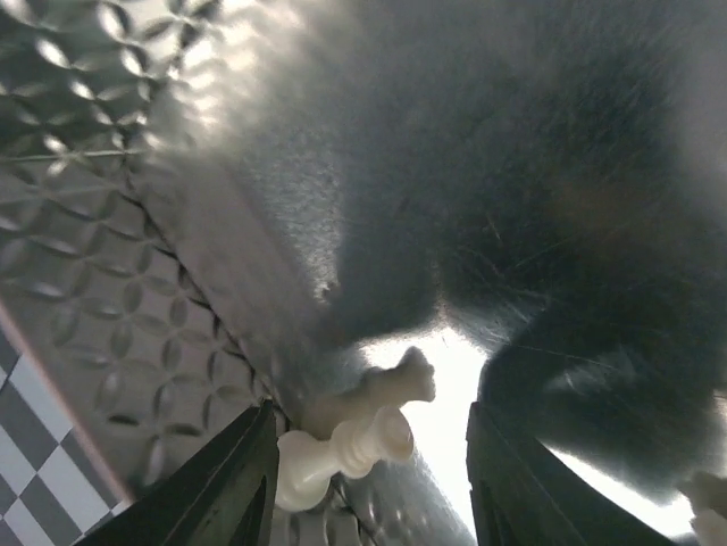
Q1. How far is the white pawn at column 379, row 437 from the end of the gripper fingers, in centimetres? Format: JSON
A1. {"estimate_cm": 0.3}

